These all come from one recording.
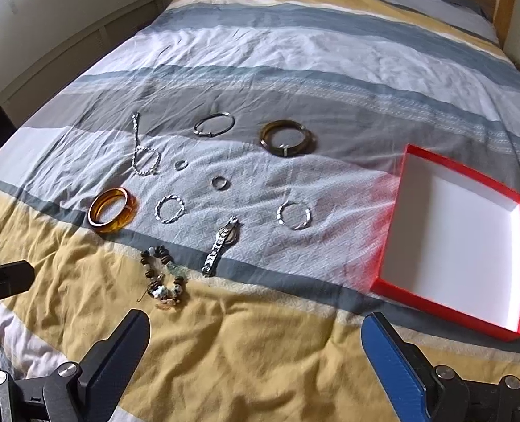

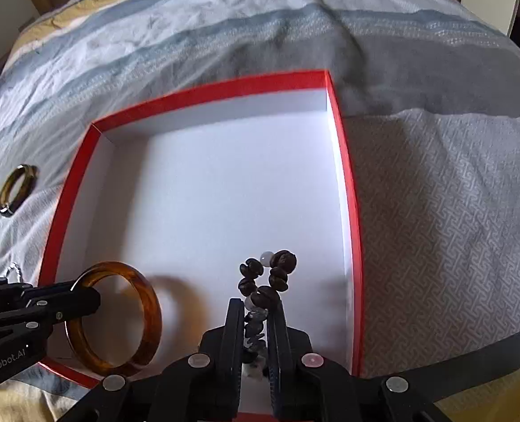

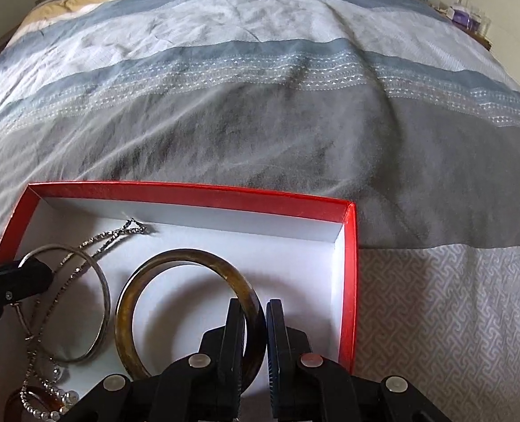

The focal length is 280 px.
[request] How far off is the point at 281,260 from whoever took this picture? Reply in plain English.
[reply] About 135 mm from the camera.
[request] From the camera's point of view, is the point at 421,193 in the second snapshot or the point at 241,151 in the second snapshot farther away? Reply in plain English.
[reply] Probably the point at 241,151 in the second snapshot.
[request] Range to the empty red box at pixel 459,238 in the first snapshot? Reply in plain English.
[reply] 281 mm, roughly.
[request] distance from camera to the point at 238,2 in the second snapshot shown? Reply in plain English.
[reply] The point at 238,2 in the second snapshot shown sits about 388 mm away.
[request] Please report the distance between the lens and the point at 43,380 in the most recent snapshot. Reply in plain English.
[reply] It's roughly 102 mm from the lens.
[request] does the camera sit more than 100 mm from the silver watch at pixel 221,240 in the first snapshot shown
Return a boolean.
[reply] True
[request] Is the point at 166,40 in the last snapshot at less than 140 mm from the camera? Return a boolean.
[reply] False
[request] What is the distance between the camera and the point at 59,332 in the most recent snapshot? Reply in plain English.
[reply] Somewhere near 120 mm.
